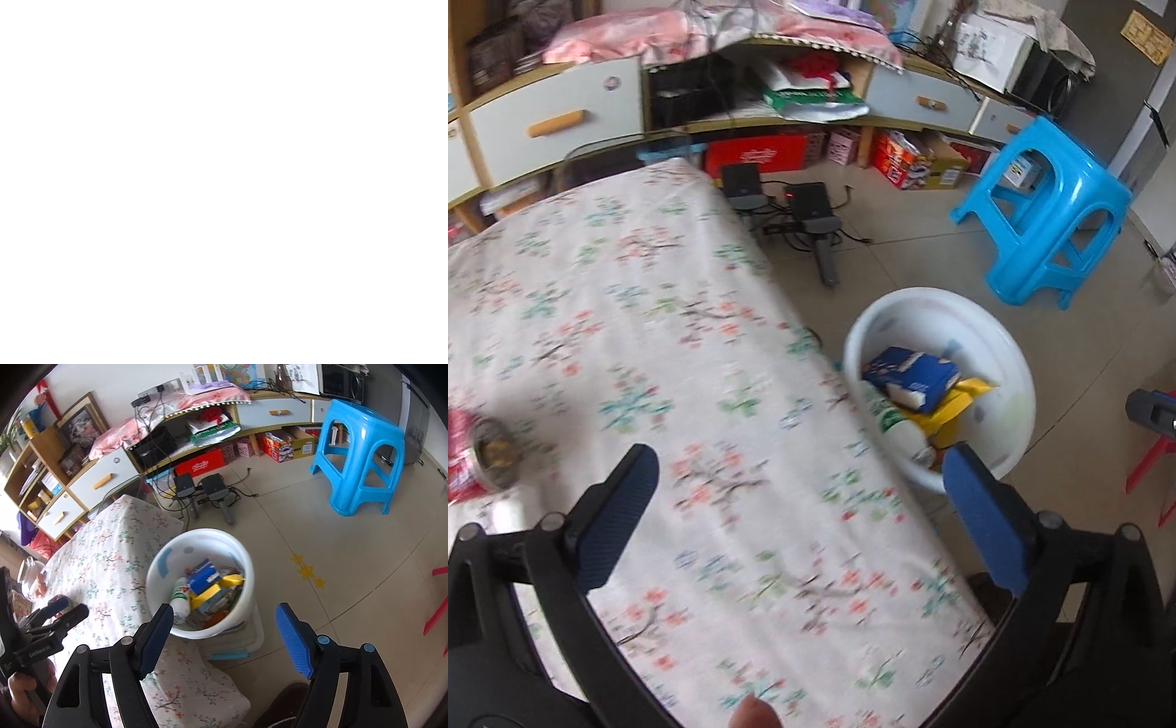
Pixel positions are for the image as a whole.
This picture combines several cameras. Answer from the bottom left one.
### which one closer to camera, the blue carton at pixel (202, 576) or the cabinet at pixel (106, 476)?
the blue carton

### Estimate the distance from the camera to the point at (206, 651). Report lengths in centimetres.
37.7 cm or so.

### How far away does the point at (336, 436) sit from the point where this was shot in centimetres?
Roughly 81.2 cm.

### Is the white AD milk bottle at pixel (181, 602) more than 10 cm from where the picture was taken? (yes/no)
Yes.

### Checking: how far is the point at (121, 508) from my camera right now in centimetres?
Looks like 39.4 cm.

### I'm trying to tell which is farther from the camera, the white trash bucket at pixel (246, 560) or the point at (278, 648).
The point at (278, 648), by depth.

